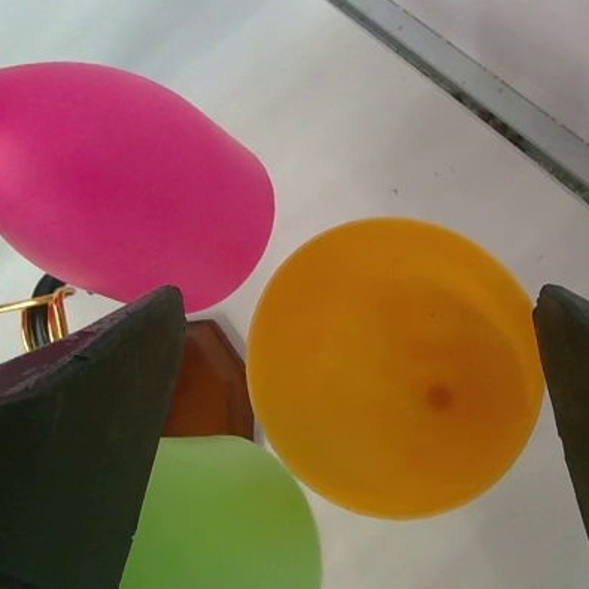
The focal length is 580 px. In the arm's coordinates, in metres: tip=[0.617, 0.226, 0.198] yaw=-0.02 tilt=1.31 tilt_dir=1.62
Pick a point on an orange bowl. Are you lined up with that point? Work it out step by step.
Orange bowl: pixel (395, 373)
Spot straight below the gripper: (382, 322)
Error right in the image ≈ 0.003 m
Error up in the image ≈ -0.015 m
Image right, in the arm's axes = (cos(yaw), sin(yaw)) = (cos(-0.02), sin(-0.02)) = (1.000, -0.020)
Image up, in the arm's axes = (-sin(yaw), cos(yaw)) = (0.020, 1.000)
Move = error right · image right + error up · image up = 0.003 · (1.000, -0.020) + (-0.015) · (0.020, 1.000) = (0.003, -0.015) m
Goal = tip + move = (0.617, 0.226) + (0.003, -0.015) = (0.620, 0.211) m
Distance to move = √(0.003² + (-0.015)²) = 0.015 m
Lined up (within 0.02 m)? 0.015 < 0.02, so yes
